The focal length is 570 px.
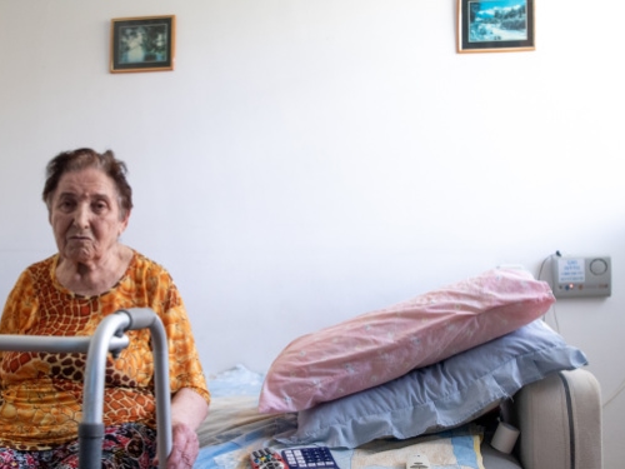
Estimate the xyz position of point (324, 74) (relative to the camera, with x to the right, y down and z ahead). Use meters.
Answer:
(0.05, -0.63, 2.26)

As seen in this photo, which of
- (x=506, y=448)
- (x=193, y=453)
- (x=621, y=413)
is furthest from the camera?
(x=621, y=413)

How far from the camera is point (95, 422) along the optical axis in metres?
0.70

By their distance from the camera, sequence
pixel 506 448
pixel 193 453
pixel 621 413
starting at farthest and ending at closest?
pixel 621 413
pixel 506 448
pixel 193 453

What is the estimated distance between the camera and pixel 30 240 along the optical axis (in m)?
2.33

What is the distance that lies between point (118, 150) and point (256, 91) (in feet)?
2.05

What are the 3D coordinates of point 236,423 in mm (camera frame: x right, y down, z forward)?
(-205, 509, 1529)

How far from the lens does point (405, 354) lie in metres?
1.40

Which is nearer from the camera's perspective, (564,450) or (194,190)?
(564,450)

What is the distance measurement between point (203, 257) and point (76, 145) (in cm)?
73

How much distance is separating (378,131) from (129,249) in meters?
1.17

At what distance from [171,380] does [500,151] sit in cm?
154

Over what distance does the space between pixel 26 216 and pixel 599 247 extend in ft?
7.45

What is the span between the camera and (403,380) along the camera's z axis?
1451 millimetres

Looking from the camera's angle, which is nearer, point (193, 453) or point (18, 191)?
point (193, 453)

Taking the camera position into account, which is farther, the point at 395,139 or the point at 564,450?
the point at 395,139

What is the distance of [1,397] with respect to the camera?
1.23 m

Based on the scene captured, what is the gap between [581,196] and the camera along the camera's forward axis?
7.13 ft

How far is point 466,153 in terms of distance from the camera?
2209 millimetres

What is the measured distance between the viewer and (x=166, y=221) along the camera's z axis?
2.28 m

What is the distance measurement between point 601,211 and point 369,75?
1.01 metres

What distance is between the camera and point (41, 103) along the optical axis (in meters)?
2.36

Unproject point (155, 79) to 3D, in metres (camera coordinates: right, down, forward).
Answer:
(-0.65, -0.64, 2.32)
